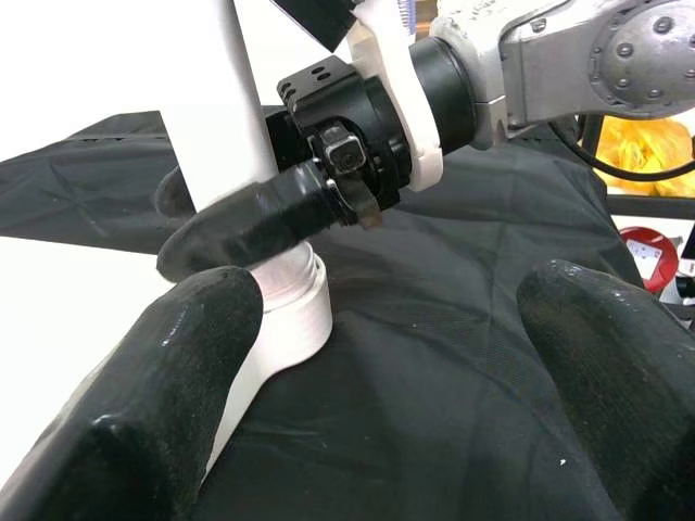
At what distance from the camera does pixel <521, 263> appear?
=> Close to 255 millimetres.
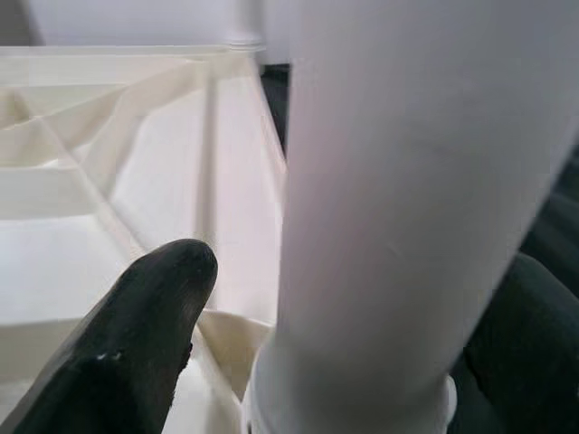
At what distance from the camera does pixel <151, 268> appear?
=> Close to 74 millimetres.
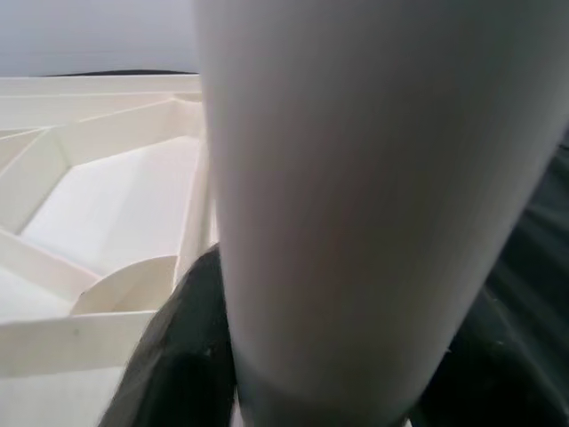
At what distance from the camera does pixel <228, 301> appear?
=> Close to 61 millimetres.
